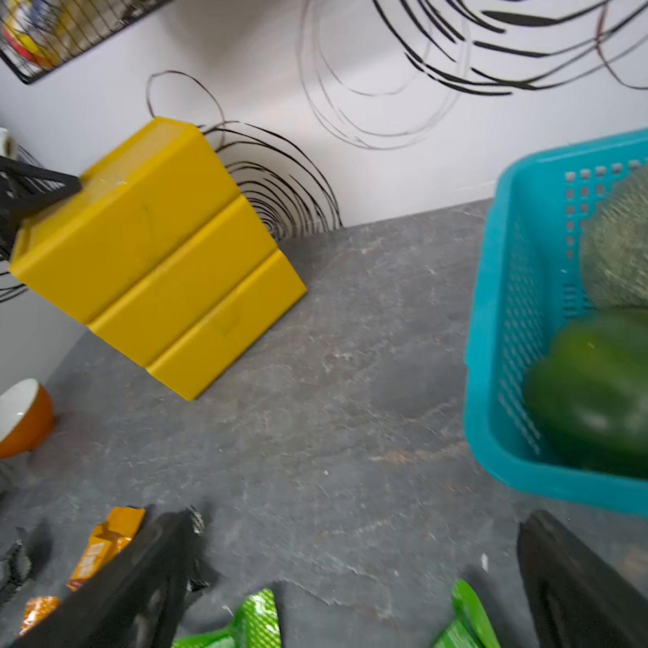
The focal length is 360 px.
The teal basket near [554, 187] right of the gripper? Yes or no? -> Yes.
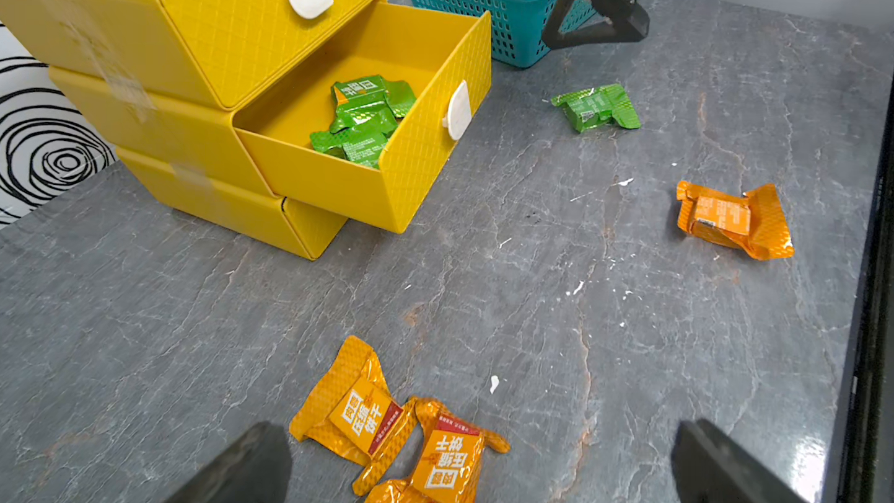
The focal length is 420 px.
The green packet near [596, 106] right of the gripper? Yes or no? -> Yes.
